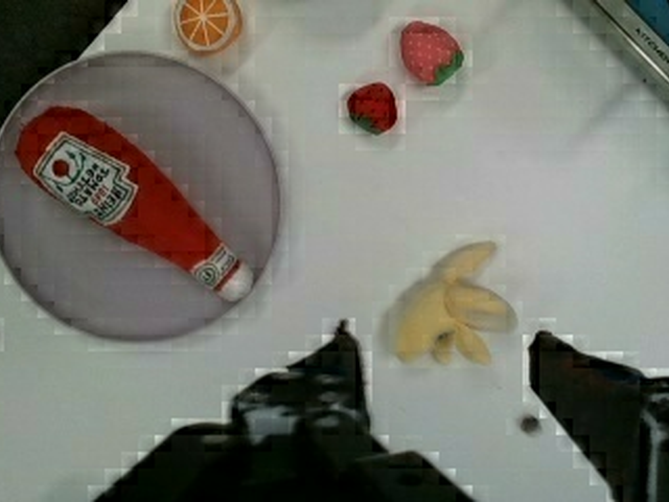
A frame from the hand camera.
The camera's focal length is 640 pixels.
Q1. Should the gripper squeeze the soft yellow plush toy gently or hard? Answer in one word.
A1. Gently

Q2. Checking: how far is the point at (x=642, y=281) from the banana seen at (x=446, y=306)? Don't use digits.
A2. Eighteen centimetres

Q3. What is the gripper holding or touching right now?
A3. The gripper's jaws are open and it isn't holding anything.

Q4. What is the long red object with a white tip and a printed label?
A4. It is a toy ketchup bottle.

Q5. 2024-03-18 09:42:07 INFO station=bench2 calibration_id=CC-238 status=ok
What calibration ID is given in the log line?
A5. The calibration ID is CC-238.

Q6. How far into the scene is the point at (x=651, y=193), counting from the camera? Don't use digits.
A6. Fifty-eight centimetres

